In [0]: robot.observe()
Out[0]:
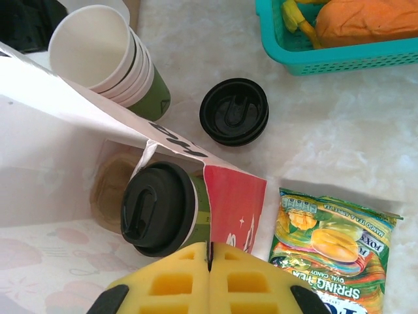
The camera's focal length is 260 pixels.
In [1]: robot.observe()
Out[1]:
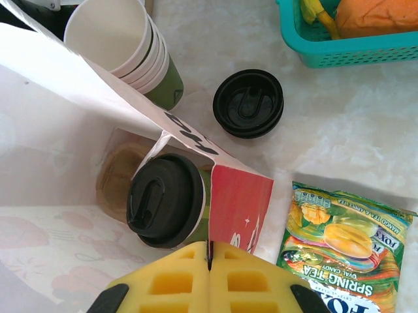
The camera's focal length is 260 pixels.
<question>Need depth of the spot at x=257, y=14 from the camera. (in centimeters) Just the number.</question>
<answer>37.9</answer>
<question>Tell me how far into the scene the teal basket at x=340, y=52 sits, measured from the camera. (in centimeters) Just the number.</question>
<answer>24.4</answer>
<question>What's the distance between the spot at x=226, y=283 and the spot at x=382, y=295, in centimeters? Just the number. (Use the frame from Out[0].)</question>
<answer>30.9</answer>
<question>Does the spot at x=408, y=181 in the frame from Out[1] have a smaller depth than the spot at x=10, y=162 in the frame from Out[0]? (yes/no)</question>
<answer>No.</answer>
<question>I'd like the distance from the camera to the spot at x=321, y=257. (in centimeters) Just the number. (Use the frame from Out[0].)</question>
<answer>29.0</answer>
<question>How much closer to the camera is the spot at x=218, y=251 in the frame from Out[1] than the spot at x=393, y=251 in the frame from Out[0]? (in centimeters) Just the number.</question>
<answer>21.9</answer>
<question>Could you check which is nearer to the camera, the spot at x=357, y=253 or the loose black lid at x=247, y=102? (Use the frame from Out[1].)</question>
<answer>spot at x=357, y=253</answer>
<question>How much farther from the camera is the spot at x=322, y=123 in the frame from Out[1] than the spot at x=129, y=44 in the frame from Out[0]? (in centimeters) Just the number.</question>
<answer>10.2</answer>
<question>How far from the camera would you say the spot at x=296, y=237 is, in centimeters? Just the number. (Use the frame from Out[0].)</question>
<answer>29.9</answer>
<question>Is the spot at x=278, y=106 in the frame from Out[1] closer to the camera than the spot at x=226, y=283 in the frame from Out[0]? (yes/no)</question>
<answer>No.</answer>
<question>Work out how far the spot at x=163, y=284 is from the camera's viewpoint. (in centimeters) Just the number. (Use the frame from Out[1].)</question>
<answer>7.1</answer>
